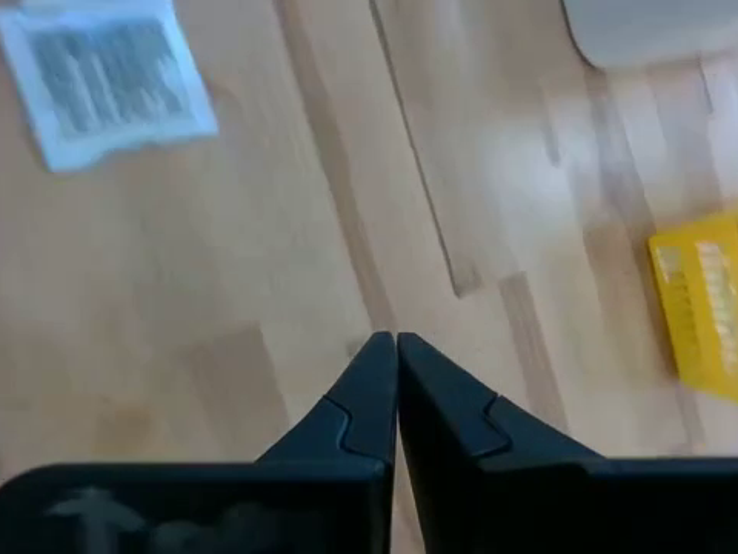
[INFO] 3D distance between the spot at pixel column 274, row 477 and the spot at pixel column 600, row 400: 10.4 in
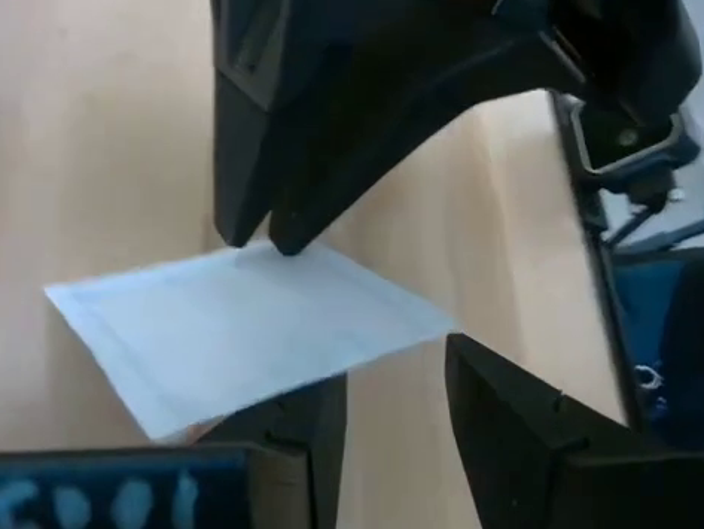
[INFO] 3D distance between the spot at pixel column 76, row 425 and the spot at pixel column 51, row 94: 3.0 in
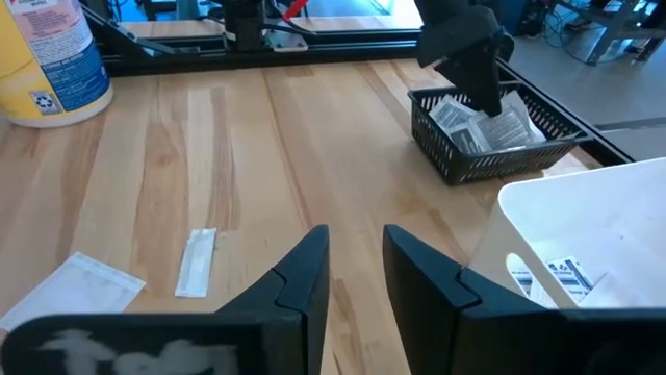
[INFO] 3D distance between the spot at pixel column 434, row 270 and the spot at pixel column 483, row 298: 0.5 in
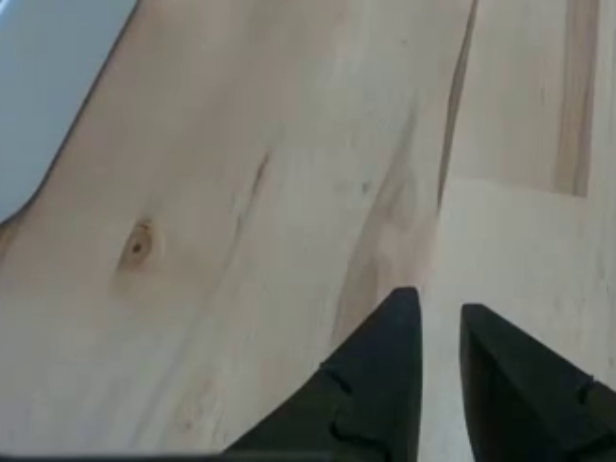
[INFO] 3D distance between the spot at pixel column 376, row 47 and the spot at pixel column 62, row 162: 4.2 in
